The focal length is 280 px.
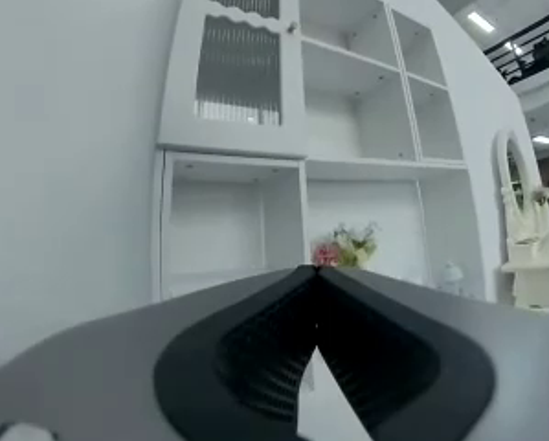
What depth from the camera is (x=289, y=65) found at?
1.791 feet

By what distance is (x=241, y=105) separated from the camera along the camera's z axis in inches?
19.79

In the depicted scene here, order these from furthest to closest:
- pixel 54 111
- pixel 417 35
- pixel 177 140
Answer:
pixel 417 35 > pixel 54 111 > pixel 177 140

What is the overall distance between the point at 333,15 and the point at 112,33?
2.463 ft

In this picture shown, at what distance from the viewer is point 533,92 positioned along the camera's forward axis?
2.586 m

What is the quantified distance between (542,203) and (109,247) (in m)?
2.352

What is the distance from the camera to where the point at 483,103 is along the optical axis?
1412 mm

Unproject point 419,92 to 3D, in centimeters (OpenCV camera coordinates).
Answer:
(52.9, -44.5, 84.5)

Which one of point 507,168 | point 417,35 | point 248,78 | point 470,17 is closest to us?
point 248,78

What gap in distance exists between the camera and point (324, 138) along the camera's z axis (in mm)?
873

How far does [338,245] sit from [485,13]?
5790mm

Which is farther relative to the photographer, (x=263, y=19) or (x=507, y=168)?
(x=507, y=168)

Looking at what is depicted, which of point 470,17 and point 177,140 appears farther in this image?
point 470,17

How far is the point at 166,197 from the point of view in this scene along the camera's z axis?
1.530ft

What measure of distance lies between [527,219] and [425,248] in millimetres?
1093

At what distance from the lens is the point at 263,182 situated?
0.743 m

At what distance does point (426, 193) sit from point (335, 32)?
0.755 metres

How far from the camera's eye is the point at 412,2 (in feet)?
3.939

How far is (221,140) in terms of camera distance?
48.5 centimetres

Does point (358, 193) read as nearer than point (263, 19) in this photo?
No

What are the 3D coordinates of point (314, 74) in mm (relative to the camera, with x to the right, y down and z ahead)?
(117, -437, 749)

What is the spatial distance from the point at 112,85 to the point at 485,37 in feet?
19.658

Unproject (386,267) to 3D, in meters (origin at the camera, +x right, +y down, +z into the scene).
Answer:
(0.386, 0.178, 0.953)
